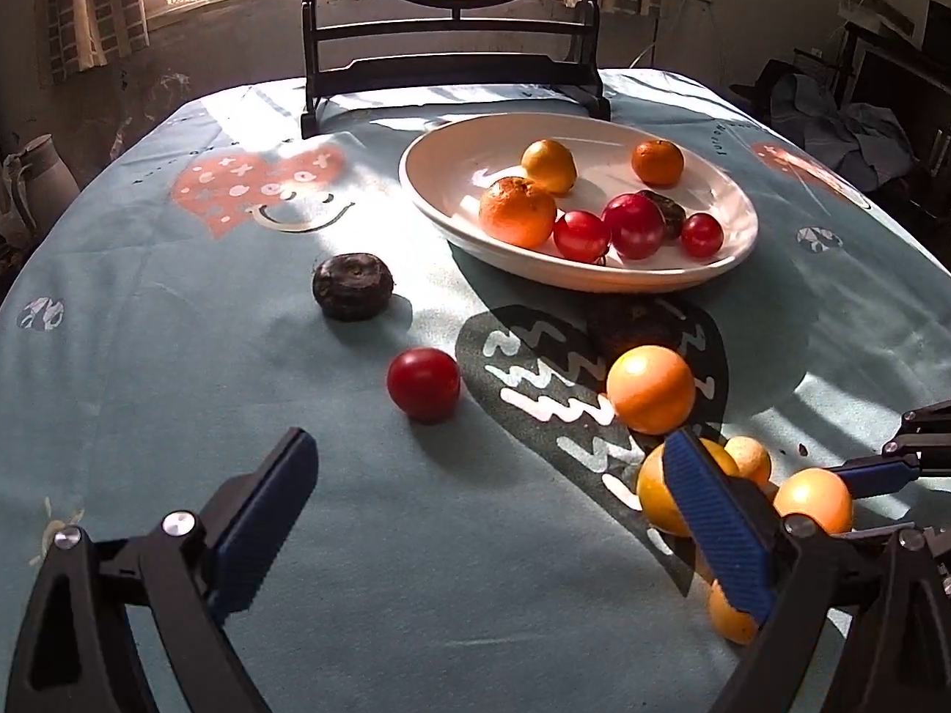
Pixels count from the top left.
**Is the red fruit at (421, 377) less wide than 70 millimeters? Format: JSON**
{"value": true}

**Would the robot find the dark fruit at (351, 285) narrow enough for its fingers, which open to 59 millimeters? Format: JSON**
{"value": true}

**Which way in the image, up or down, should the robot move the dark fruit at (351, 285) to put it at the white plate at (449, 165)? Format: JSON**
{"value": "up"}

**As seen in the frame, should the dark fruit at (351, 285) be carried up or down to reach the blue patterned cloth at (470, 612)? Format: JSON**
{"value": "down"}

